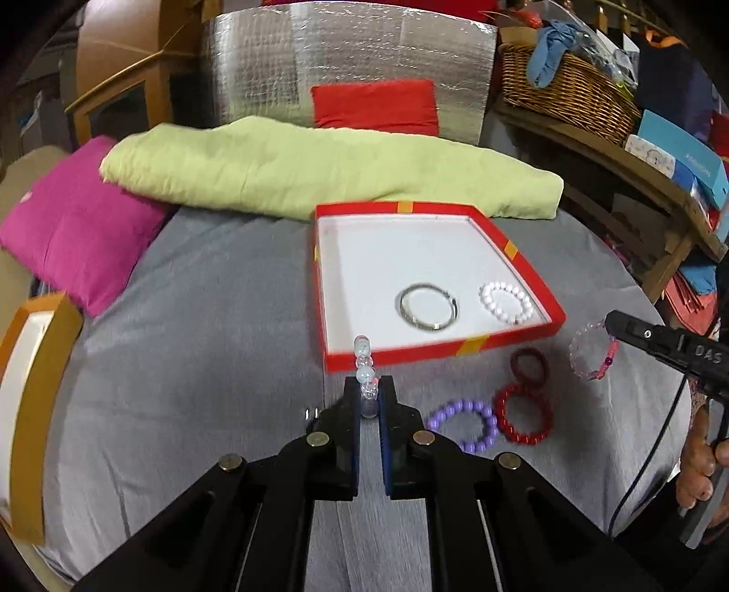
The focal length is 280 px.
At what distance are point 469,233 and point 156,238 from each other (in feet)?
1.72

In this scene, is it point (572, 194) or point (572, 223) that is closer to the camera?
point (572, 223)

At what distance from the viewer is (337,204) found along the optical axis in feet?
1.30

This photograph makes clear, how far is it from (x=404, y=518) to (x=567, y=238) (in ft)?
1.92

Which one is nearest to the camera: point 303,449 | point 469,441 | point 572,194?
point 303,449

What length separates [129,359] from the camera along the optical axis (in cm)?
22.8

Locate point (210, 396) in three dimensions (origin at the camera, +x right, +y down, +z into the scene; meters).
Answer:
(-0.137, 0.075, 0.214)

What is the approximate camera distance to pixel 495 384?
0.23m

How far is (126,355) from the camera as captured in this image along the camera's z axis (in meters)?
0.23

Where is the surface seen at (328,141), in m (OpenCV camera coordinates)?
(-0.065, -0.310, 0.437)

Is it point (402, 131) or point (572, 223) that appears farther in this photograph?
point (402, 131)

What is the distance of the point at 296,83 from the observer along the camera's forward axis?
0.69m

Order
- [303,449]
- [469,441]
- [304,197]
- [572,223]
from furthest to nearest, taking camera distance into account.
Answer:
[572,223]
[304,197]
[469,441]
[303,449]

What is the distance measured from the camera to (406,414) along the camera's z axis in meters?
0.09

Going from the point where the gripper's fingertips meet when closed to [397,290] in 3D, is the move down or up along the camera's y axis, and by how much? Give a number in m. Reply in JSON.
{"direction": "up", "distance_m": 0.059}

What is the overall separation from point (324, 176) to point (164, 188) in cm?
25.8

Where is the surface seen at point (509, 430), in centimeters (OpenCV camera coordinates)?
(12.1, 9.8, 19.6)

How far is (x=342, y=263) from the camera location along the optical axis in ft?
1.11

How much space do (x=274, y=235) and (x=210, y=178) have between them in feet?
0.45

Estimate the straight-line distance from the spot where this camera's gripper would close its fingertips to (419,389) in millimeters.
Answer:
117

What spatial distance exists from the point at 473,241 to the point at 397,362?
252 millimetres

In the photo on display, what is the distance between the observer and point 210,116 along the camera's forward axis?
706 mm

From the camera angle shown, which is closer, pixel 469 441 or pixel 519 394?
pixel 469 441

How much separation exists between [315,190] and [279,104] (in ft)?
2.21

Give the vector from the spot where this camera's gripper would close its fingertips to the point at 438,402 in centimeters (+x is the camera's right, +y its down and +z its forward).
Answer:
(6.3, 4.2, 9.2)

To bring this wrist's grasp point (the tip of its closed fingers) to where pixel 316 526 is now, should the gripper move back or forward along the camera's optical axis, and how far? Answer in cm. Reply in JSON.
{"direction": "forward", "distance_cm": 2.2}

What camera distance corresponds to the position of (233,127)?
1.647 ft
